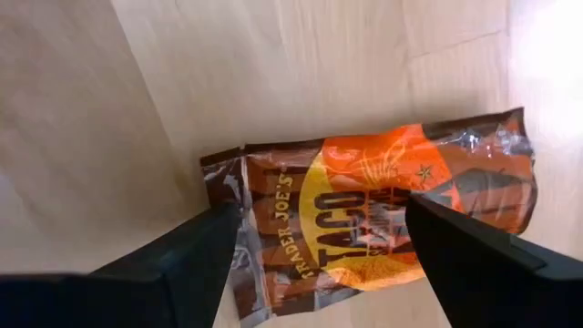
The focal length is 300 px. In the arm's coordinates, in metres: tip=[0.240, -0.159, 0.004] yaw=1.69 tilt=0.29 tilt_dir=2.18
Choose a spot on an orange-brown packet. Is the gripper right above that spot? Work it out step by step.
Orange-brown packet: pixel (383, 210)
Where the gripper would land: (313, 207)
Offset right in the image ≈ 0.028 m
Offset up in the image ≈ -0.002 m
Image right, in the arm's axes = (cos(yaw), sin(yaw)) = (cos(1.69), sin(1.69)) = (-0.119, 0.993)
Image up, in the arm's axes = (-sin(yaw), cos(yaw)) = (-0.993, -0.119)
Move = offset right * image right + offset up * image up = 0.028 * (-0.119, 0.993) + (-0.002) * (-0.993, -0.119) = (-0.001, 0.028) m
Target = tip + move = (0.240, -0.159) + (-0.001, 0.028) = (0.239, -0.131) m
Length of the move = sqrt((-0.001)^2 + 0.028^2) = 0.028 m
Lined up (within 0.02 m)? 0.028 >= 0.02, so no
